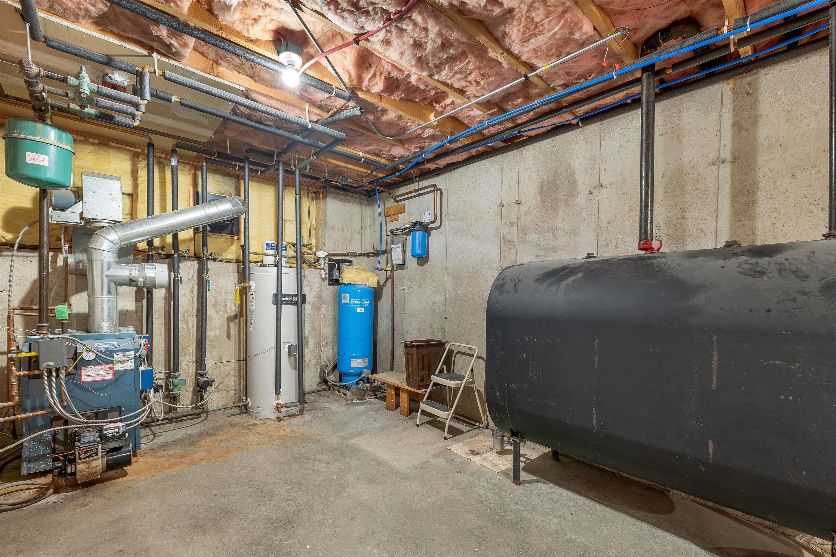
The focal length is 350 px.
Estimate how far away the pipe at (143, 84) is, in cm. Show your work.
Endpoints: (147, 66), (147, 101)
Physical size ≈ 18.7 cm
Size in the image = 101 − 66 = 35 px
Depth = focal length × physical size ÷ size in the image = 350 × 18.7 ÷ 35 = 187.0 cm
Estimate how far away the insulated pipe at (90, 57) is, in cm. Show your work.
Endpoints: (44, 40), (136, 70)
Physical size ≈ 51.1 cm
Size in the image = √((136 − 44)² + (70 − 40)²) = 97 px
Depth = focal length × physical size ÷ size in the image = 350 × 51.1 ÷ 97 = 184.4 cm
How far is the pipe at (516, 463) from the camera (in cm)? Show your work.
Endpoints: (516, 437), (518, 485)
Physical size ≈ 28.3 cm
Size in the image = √((518 − 516)² + (485 − 437)²) = 48 px
Depth = focal length × physical size ÷ size in the image = 350 × 28.3 ÷ 48 = 206.4 cm
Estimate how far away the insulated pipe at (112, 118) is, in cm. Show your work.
Endpoints: (91, 109), (138, 122)
Physical size ≈ 28.0 cm
Size in the image = √((138 − 91)² + (122 − 109)²) = 49 px
Depth = focal length × physical size ÷ size in the image = 350 × 28.0 ÷ 49 = 200.0 cm
